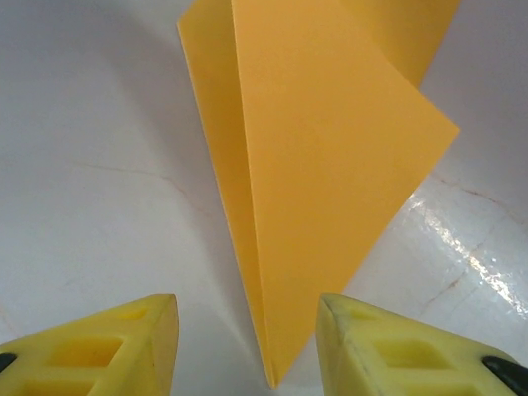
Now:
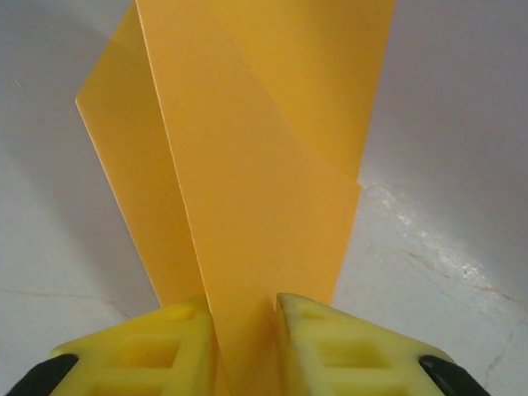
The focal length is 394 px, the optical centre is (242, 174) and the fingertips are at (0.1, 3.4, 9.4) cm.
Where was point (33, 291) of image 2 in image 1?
[109, 166]
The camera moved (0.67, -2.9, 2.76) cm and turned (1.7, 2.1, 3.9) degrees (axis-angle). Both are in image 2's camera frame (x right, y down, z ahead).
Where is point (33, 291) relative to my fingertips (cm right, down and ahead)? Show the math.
Same point in image 1: (109, 166)
Lens distortion: small
With the camera's turn undone = (109, 166) rotated by (-1.7, -2.1, -3.9) degrees = (93, 187)
Disparity in y = 187 - 291 = -104 px
Pixels from centre = 187 - 174 = 13 px
Depth = (focal length * move down - pixels from centre * move ahead) / disparity = (394 * (-2.9) - 13 * 2.76) / (-104) = (-1142.6 - 35.88) / (-104) = -1178.48 / (-104) = 11.3 cm
Right of the camera = (x - centre x) * depth / focal length = (33 - 242) * 11.3 / 394 = -6.0 cm
Down from the camera = (y - centre y) * depth / focal length = (291 - 174) * 11.3 / 394 = 3.4 cm
Offset = (right, down, depth) - fingertips = (-6.0, 3.4, 11.3) - (0.1, 3.4, 9.4) = (-6.1, 0.0, 1.9) cm
Between the fingers? no
